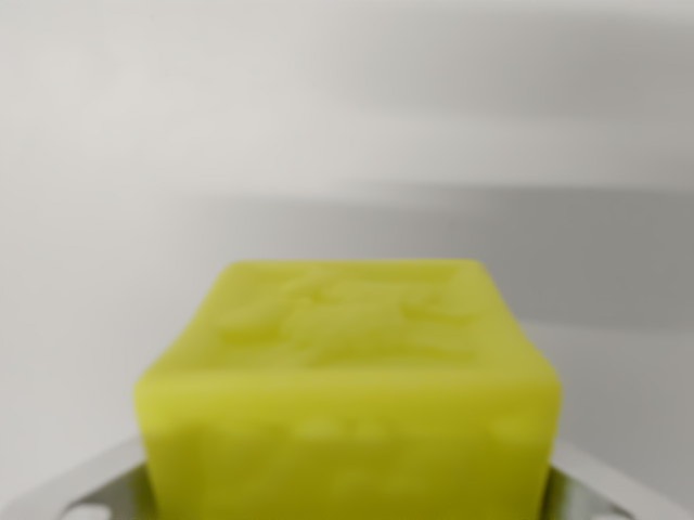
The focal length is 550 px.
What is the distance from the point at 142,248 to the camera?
228mm

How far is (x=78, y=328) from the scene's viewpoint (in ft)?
0.780

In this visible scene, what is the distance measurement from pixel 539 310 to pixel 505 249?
0.099 ft

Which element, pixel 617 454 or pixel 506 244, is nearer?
pixel 506 244

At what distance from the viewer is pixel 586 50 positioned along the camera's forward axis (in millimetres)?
202

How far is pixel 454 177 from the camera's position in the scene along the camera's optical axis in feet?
0.710

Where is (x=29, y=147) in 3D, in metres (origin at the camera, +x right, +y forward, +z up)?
(-0.128, 0.218, 0.045)

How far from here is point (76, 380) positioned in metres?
0.244

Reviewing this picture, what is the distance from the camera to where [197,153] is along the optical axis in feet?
0.712

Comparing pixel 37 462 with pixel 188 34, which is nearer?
pixel 188 34

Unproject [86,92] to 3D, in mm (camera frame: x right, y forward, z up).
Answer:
(-103, 212, 65)

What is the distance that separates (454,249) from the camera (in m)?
0.225

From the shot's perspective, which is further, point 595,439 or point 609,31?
point 595,439

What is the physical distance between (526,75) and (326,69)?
7.4 centimetres

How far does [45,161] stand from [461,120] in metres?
0.164

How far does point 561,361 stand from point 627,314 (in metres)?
0.033

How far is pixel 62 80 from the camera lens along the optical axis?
8.30 inches

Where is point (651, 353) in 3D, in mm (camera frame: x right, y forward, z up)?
(124, 233, -39)

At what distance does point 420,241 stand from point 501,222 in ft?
0.109

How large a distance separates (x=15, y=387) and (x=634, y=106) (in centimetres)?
28.2

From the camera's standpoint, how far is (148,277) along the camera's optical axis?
0.758ft

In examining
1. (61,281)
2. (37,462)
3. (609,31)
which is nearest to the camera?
(609,31)

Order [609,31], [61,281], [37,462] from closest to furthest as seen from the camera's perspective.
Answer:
[609,31]
[61,281]
[37,462]
